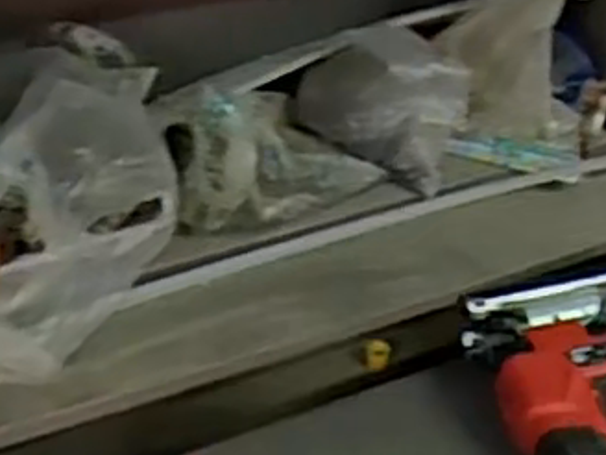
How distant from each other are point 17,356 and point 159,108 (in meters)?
0.276

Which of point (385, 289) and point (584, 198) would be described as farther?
point (584, 198)

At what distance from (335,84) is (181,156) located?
17.4 cm

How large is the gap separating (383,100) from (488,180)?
13.7 cm

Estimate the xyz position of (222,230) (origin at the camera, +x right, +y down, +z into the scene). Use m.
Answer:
(-0.071, 0.002, 1.022)

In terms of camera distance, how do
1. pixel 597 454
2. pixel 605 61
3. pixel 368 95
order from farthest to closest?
pixel 605 61 → pixel 368 95 → pixel 597 454

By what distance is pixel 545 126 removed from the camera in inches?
45.72

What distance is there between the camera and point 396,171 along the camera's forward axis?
43.41 inches

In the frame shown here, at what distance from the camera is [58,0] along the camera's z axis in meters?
1.130

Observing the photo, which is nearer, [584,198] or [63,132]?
[63,132]

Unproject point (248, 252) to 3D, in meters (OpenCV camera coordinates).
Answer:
(-0.049, 0.023, 1.048)

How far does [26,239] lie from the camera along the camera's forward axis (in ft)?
3.306

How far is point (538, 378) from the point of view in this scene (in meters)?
0.960

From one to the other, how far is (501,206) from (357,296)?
23.5 centimetres

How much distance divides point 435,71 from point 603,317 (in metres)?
0.283

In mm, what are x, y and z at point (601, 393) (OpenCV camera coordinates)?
(255, 142, 970)

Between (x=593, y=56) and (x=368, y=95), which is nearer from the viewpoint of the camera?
(x=368, y=95)

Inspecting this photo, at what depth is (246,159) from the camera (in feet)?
3.184

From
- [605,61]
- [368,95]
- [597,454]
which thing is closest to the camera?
[597,454]

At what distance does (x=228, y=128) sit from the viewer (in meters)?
0.963

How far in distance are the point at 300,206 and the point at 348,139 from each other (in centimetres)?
8.9

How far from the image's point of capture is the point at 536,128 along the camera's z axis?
1152mm

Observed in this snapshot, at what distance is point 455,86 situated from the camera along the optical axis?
1104mm
